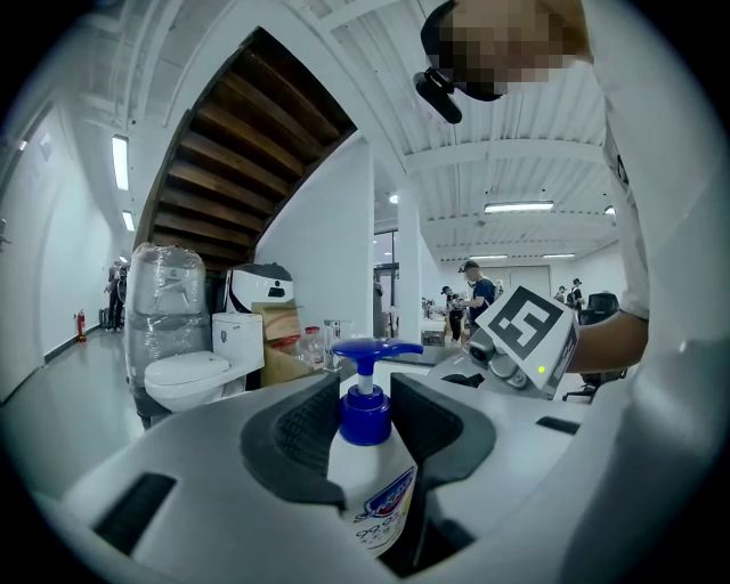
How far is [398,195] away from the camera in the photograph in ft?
6.949

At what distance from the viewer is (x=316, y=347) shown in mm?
1263

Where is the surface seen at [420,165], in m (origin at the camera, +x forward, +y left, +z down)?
(1.761, -0.654, -1.510)

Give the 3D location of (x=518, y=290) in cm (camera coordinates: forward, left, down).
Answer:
(13.2, -14.4, -0.1)

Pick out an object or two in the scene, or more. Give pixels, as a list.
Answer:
- soap dispenser (373,486)

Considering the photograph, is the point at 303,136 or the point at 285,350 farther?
the point at 303,136

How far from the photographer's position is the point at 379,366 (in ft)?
2.101

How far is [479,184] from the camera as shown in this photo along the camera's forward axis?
2.135 meters

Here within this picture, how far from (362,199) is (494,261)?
4.856m

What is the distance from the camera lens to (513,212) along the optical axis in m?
2.572

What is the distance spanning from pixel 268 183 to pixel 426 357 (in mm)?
1950

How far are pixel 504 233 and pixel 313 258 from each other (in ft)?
14.701

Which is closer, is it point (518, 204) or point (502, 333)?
point (502, 333)

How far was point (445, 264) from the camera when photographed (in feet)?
15.981

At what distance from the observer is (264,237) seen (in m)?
2.042

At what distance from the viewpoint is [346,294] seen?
137.8 cm

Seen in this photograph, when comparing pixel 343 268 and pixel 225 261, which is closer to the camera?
pixel 343 268

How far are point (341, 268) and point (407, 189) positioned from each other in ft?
5.016
